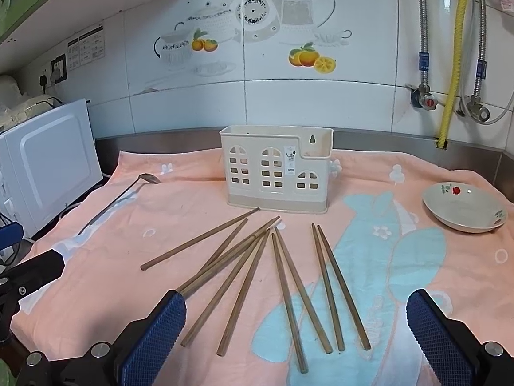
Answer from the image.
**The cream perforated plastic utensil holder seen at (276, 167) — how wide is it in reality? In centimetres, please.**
18.8

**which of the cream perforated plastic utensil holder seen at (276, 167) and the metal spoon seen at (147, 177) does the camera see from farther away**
metal spoon

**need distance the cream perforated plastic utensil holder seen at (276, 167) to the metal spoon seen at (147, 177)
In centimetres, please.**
32.8

